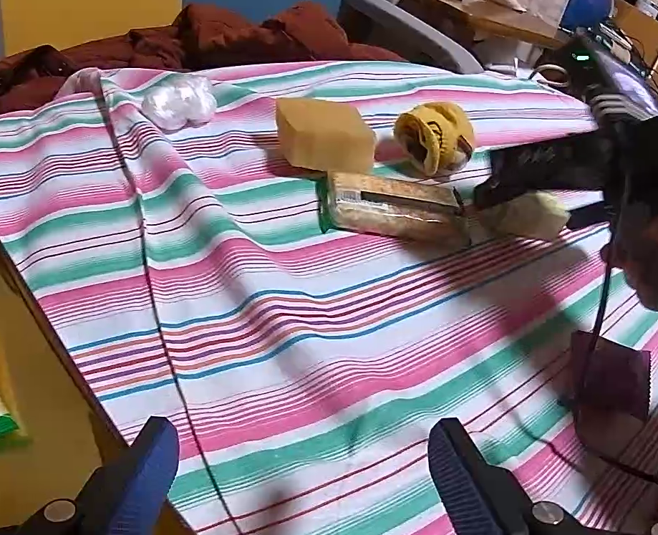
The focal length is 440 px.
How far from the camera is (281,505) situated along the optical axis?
16.3cm

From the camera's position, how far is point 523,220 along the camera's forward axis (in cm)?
32.2

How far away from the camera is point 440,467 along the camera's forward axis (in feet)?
0.33

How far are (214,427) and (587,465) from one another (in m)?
0.21

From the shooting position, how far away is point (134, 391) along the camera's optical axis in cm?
18.5

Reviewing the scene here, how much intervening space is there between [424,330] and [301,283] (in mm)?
77

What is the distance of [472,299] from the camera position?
0.28 m

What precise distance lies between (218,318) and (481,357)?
0.15 metres

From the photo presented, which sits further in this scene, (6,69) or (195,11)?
(195,11)

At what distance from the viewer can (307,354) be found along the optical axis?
0.21m

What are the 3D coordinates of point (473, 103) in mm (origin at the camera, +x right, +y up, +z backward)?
(178, 202, -495)

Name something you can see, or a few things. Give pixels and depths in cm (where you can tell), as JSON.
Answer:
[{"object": "tan sponge", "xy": [327, 135], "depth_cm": 30.4}, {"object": "striped cloth", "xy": [312, 319], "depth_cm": 23.0}, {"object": "cracker pack", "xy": [391, 215], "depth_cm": 29.2}, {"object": "yellow sock", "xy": [434, 135], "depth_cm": 33.3}, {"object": "clear plastic wad", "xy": [178, 102]}, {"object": "brown garment", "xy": [197, 42], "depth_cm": 60.9}]

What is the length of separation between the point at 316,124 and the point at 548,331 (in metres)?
0.22

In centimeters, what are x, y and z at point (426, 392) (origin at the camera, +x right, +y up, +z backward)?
(5.1, -6.4, -21.9)

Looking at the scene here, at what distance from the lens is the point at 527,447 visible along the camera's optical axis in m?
0.20

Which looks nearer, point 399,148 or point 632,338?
point 632,338

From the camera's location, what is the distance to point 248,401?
19.5 centimetres

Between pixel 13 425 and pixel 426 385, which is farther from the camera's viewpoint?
pixel 426 385
